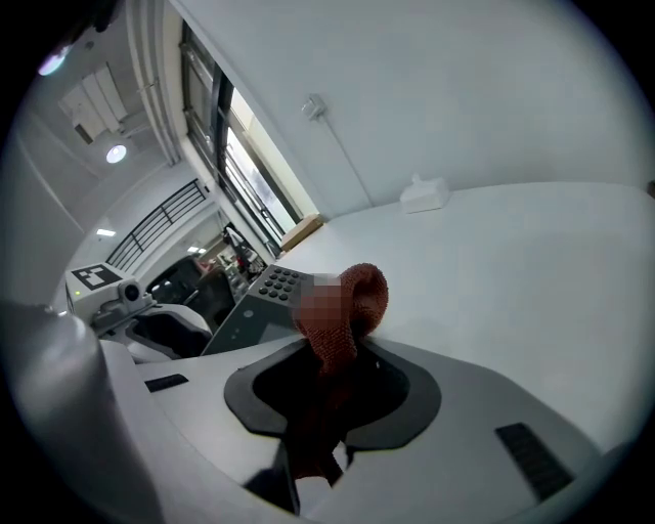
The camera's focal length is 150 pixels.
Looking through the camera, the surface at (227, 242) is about 328.8 cm away.
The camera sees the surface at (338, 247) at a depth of 47.3 cm.
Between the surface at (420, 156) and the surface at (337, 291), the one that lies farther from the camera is the surface at (420, 156).
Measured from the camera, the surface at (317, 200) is 87.0 cm away.
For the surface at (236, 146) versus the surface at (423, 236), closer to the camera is the surface at (423, 236).
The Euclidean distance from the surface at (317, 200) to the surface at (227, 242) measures 342.8 cm.
